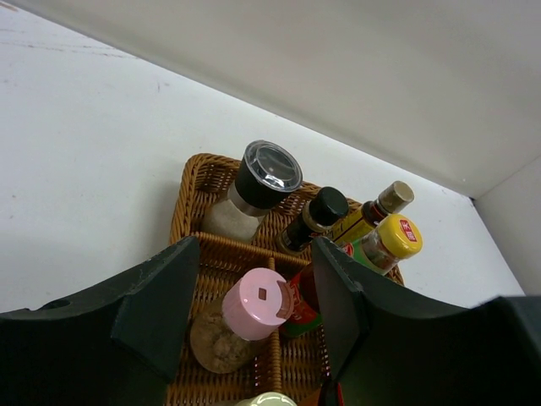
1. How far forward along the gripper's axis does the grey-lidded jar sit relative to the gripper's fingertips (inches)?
5.2
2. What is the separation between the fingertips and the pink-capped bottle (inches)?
4.2
